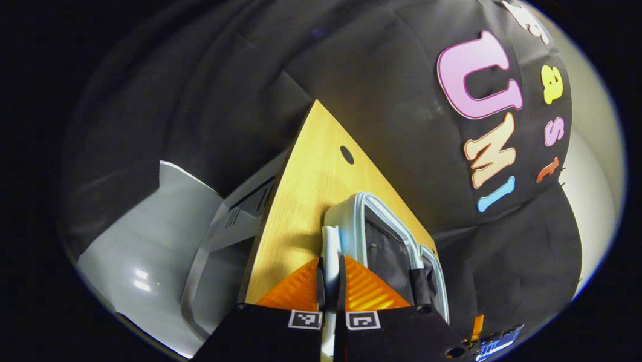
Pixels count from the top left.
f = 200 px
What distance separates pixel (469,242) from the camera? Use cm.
~90.1 centimeters
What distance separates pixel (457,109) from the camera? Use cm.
~45.3 centimeters
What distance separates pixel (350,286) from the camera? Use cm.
~9.8 centimeters
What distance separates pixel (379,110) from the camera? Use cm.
~51.3 centimeters
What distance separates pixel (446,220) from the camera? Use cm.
~90.9 centimeters
